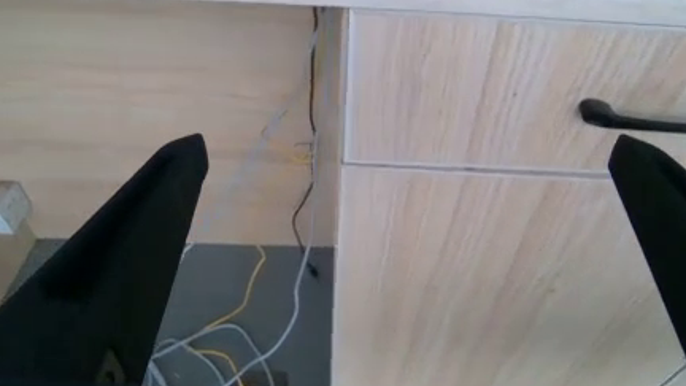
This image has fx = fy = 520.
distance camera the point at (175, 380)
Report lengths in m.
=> 1.124 m
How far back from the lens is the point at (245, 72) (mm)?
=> 942 mm
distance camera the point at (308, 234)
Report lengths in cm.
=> 127.7 cm
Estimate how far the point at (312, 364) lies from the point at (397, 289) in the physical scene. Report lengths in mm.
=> 660 mm
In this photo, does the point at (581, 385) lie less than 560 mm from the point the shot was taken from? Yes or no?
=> no
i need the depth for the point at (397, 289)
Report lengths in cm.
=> 54.4 cm
